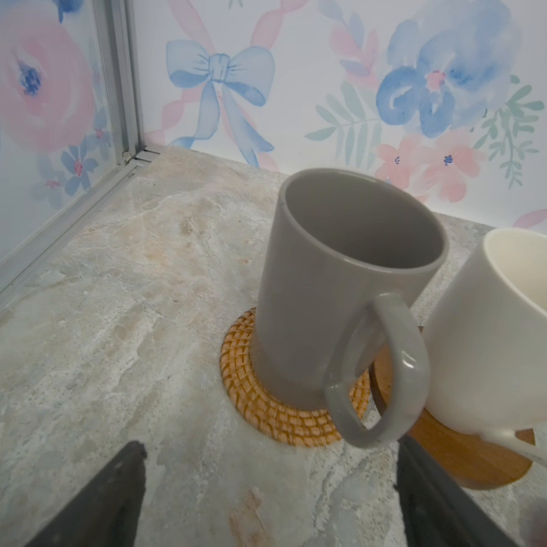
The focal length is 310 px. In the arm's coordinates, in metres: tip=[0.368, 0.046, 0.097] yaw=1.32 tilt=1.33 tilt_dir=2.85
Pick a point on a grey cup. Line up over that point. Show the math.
Grey cup: pixel (353, 291)
Spot straight below the gripper: (240, 525)
Error right in the picture ≈ 0.028 m
Error up in the picture ≈ 0.044 m
Picture right, in the arm's axes = (cos(yaw), sin(yaw)) = (cos(1.32), sin(1.32)) = (0.248, 0.969)
Picture up, in the arm's axes = (-sin(yaw), cos(yaw)) = (-0.969, 0.248)
Move = error right × picture right + error up × picture up = 0.028 × (0.248, 0.969) + 0.044 × (-0.969, 0.248) = (-0.036, 0.038) m
Target = tip + move = (0.368, 0.046) + (-0.036, 0.038) = (0.332, 0.084) m
Length of the move = √((-0.036)² + 0.038²) = 0.052 m
Lined up to begin with (within 0.02 m)? 0.052 ≥ 0.02, so no
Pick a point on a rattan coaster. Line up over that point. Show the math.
Rattan coaster: pixel (301, 428)
Spot straight below the gripper: (240, 525)
Error right in the picture ≈ 0.032 m
Error up in the picture ≈ 0.043 m
Picture right, in the arm's axes = (cos(yaw), sin(yaw)) = (cos(1.32), sin(1.32)) = (0.248, 0.969)
Picture up, in the arm's axes = (-sin(yaw), cos(yaw)) = (-0.969, 0.248)
Move = error right × picture right + error up × picture up = 0.032 × (0.248, 0.969) + 0.043 × (-0.969, 0.248) = (-0.034, 0.042) m
Target = tip + move = (0.368, 0.046) + (-0.034, 0.042) = (0.334, 0.088) m
Length of the move = √((-0.034)² + 0.042²) = 0.054 m
Lined up to begin with (within 0.02 m)? 0.054 ≥ 0.02, so no
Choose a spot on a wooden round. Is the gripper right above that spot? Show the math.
Wooden round: pixel (480, 464)
Spot straight below the gripper: (240, 525)
Error right in the picture ≈ 0.139 m
Error up in the picture ≈ 0.029 m
Picture right, in the arm's axes = (cos(yaw), sin(yaw)) = (cos(1.32), sin(1.32)) = (0.248, 0.969)
Picture up, in the arm's axes = (-sin(yaw), cos(yaw)) = (-0.969, 0.248)
Move = error right × picture right + error up × picture up = 0.139 × (0.248, 0.969) + 0.029 × (-0.969, 0.248) = (0.006, 0.142) m
Target = tip + move = (0.368, 0.046) + (0.006, 0.142) = (0.374, 0.188) m
Length of the move = √(0.006² + 0.142²) = 0.142 m
Lined up (within 0.02 m)? 0.142 ≥ 0.02, so no
